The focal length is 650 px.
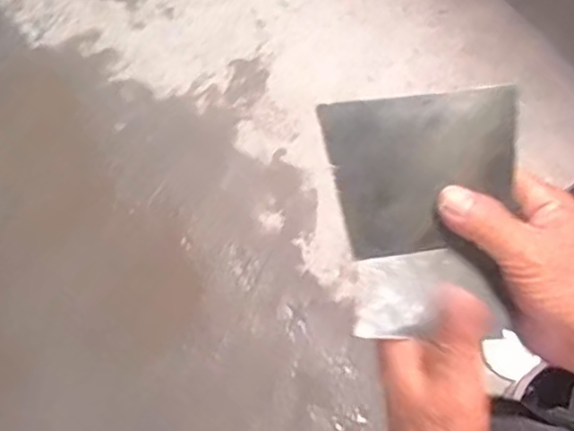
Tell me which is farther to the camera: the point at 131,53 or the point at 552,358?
the point at 131,53

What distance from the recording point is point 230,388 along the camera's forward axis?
1.393 meters

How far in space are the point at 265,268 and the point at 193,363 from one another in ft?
0.840

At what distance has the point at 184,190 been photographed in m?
1.525

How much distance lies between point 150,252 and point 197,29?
23.59 inches

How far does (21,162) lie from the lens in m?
1.551

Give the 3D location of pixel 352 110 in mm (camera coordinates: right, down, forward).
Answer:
(36, -57, 352)

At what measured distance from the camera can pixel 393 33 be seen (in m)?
1.637

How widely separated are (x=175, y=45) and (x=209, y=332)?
73.5 centimetres

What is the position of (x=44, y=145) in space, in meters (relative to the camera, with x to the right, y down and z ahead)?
(-0.569, -0.164, 1.561)

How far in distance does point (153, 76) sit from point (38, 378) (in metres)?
0.741

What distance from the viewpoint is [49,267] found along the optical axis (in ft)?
4.791

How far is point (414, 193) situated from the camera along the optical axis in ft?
1.204

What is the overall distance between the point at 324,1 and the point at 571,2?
60.3cm

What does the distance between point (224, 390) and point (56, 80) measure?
33.75 inches

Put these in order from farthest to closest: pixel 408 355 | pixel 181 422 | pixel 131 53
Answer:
pixel 131 53 → pixel 181 422 → pixel 408 355

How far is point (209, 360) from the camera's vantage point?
4.613ft

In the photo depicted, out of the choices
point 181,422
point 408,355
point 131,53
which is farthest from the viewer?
point 131,53

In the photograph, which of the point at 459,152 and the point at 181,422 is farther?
the point at 181,422

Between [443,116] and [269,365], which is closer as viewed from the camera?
[443,116]

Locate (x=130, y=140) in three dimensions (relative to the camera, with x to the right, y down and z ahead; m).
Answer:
(-0.369, -0.178, 1.559)

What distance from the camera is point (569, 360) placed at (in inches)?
14.43

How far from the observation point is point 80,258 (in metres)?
1.469
